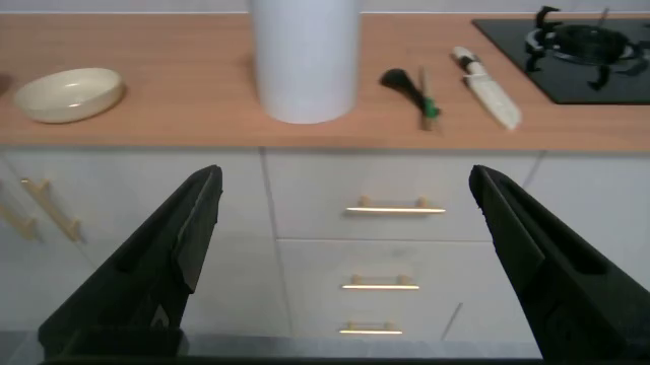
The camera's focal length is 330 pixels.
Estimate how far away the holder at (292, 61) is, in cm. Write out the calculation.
Actual size ≈ 12.1 cm
Opposite edges: (255, 61), (358, 61)
Apparent size = 358 − 255 = 103 px
Distance = focal length × actual size / apparent size = 330 × 12.1 / 103 = 38.8 cm
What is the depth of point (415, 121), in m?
0.42
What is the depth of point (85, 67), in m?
0.53
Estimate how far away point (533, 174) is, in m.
0.45
